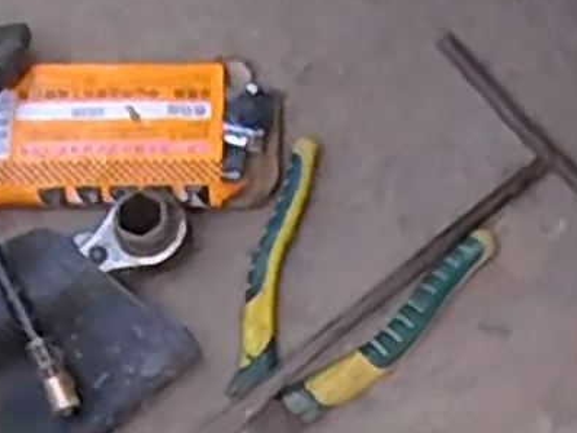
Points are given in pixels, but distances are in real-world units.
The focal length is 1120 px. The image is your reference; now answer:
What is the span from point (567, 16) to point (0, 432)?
1.238ft

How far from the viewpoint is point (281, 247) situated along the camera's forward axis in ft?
1.81

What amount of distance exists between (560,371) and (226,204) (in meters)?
0.18

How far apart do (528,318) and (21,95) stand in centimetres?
28.4

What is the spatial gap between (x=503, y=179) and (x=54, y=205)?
232 millimetres

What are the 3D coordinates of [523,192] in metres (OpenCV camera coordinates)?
(0.121, -0.012, 0.576)

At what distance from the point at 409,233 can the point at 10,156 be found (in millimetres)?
207

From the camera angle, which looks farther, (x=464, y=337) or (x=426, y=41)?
(x=426, y=41)

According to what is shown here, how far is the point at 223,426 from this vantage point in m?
0.52

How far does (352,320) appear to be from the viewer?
1.760ft

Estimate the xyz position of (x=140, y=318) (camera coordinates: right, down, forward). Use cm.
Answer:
(-7.2, 5.0, 53.8)

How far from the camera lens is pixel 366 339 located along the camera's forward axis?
543mm

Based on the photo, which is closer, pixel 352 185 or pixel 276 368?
pixel 276 368

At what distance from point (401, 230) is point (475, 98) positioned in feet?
0.28

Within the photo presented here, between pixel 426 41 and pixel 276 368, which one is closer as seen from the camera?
pixel 276 368

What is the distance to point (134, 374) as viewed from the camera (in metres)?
0.52

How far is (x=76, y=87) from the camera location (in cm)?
57.9

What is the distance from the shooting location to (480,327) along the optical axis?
1.820 feet

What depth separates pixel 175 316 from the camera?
55.3 centimetres

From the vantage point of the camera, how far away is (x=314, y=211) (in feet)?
1.88

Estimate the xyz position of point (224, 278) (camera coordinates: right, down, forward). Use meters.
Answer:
(-0.032, 0.031, 0.563)
